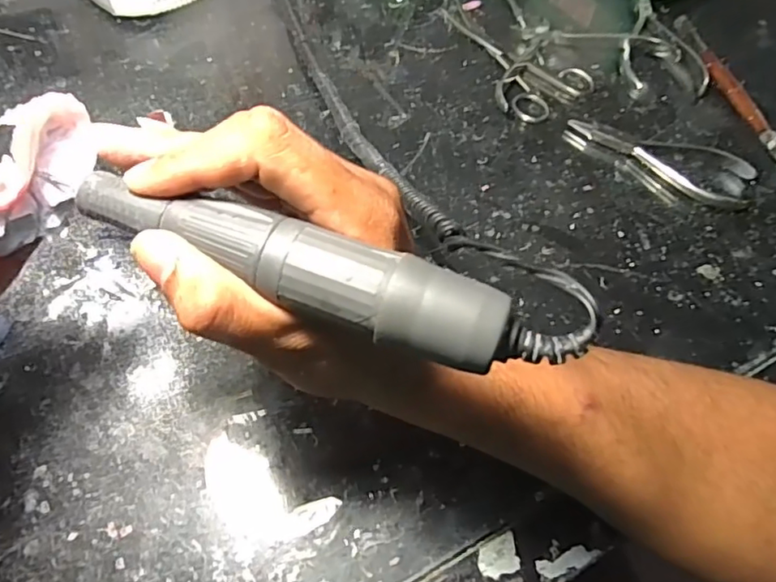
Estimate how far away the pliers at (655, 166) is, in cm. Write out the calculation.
Edge pixels: (563, 137), (757, 178)
Real span parallel to the image plane ~ 14.0 cm
Apparent span = sqrt((757 - 563)**2 + (178 - 137)**2) = 198 px
Focal length ~ 580 px
Depth = focal length * real span / apparent span = 580 * 14.0 / 198 = 41.0 cm
